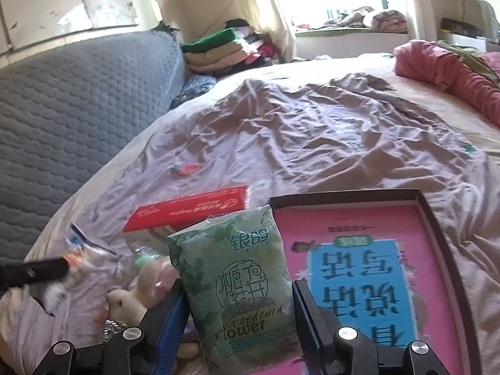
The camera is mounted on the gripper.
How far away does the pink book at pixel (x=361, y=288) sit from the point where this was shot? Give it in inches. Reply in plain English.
The pink book at pixel (x=361, y=288) lies at roughly 9.5 in from the camera.
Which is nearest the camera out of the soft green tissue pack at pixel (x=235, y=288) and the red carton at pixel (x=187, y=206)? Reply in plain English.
From the camera's viewpoint, the closer of the soft green tissue pack at pixel (x=235, y=288) and the red carton at pixel (x=187, y=206) is the soft green tissue pack.
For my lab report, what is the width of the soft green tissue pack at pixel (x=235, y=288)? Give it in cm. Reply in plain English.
A gripper closing on the soft green tissue pack at pixel (x=235, y=288) needs an opening of about 4.6 cm.
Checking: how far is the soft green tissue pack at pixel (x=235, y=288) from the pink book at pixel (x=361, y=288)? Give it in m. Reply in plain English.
As the crow flies, the soft green tissue pack at pixel (x=235, y=288) to the pink book at pixel (x=361, y=288) is 0.196 m.
